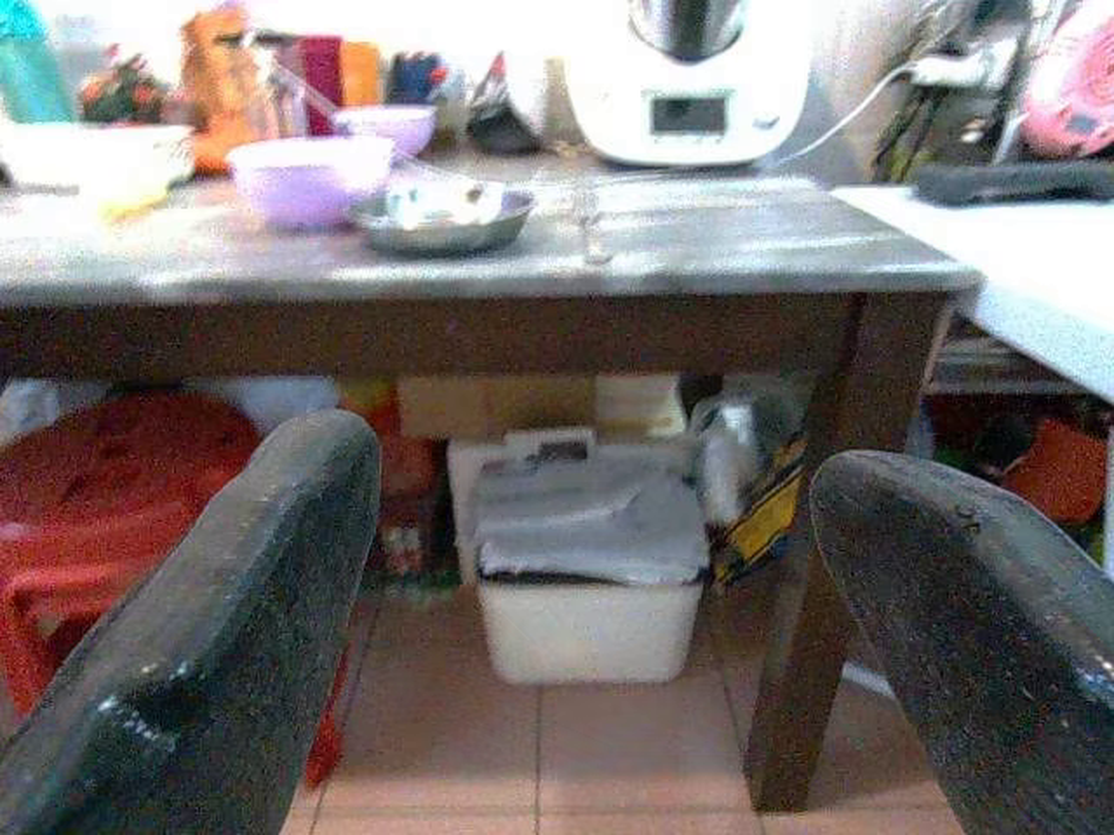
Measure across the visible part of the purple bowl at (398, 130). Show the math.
Actual span: about 12.0 cm
Opposite edges: (338, 130), (432, 130)
Apparent span = 432 - 338 = 94 px
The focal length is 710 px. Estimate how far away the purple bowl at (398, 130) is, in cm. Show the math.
Depth = focal length * actual span / apparent span = 710 * 12.0 / 94 = 90.6 cm
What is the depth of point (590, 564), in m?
0.933
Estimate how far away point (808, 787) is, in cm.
85.8
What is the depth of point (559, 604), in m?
0.968
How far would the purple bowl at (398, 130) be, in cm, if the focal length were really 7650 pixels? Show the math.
Depth = focal length * actual span / apparent span = 7650 * 12.0 / 94 = 976.6 cm
